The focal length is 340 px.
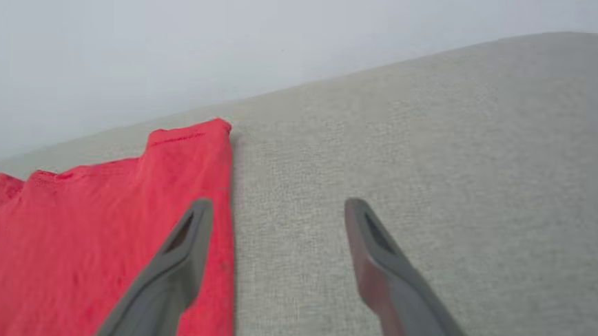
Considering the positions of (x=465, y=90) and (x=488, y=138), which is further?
(x=465, y=90)

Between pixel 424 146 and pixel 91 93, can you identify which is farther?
pixel 91 93

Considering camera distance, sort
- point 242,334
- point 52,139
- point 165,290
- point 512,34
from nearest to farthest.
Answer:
point 165,290 < point 242,334 < point 512,34 < point 52,139

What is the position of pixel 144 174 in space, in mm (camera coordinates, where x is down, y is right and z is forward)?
(6, -143, 303)

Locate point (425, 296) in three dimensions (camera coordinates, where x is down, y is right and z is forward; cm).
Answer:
(2.9, 2.8, 7.5)

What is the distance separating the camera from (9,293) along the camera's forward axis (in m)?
0.24

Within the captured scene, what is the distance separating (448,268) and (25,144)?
74.4 centimetres

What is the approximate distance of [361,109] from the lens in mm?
328

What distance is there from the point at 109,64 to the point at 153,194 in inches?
13.94

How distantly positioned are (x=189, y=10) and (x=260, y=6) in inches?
3.96

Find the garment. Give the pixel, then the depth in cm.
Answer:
(43, 275), 24.6 cm

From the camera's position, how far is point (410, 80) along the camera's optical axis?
351 millimetres

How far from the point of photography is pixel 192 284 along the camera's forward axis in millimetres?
81

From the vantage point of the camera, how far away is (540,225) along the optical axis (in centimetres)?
20.6

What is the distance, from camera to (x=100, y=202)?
0.970ft

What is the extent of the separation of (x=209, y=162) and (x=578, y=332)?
0.26 meters

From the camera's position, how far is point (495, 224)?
8.33 inches

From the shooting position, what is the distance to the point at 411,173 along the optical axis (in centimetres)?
25.4
